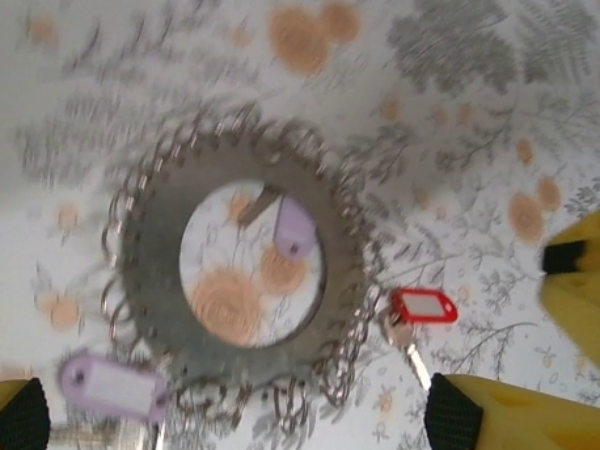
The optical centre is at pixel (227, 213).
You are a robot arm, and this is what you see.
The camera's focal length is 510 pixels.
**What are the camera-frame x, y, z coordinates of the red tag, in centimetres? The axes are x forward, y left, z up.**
30.8, -11.7, -5.5

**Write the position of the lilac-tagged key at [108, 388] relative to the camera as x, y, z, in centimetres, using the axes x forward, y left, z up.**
21.9, 5.1, -7.6

